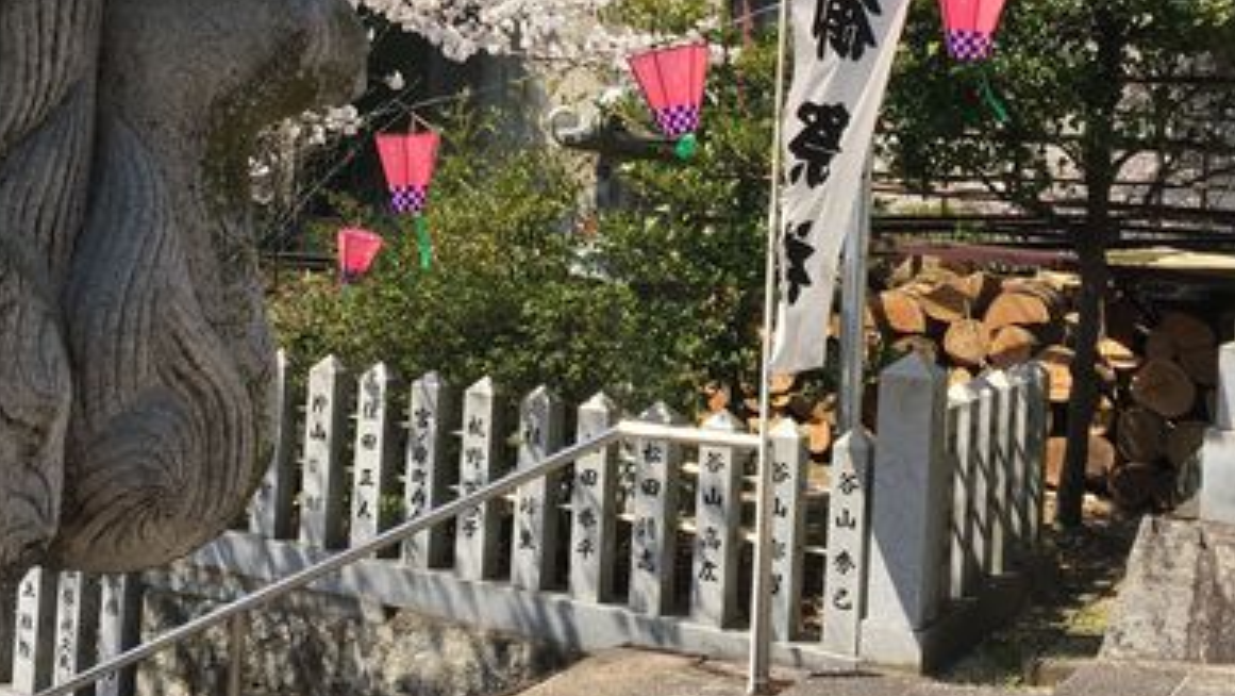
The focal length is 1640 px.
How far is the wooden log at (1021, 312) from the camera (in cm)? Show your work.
Edges: (984, 313), (1051, 314)
Real span ≈ 36.9 cm
Span in the image = √((1051 - 984)² + (314 - 313)²) = 67 px
Distance = focal length · real span / span in the image = 1640 · 36.9 / 67 = 903.2 cm
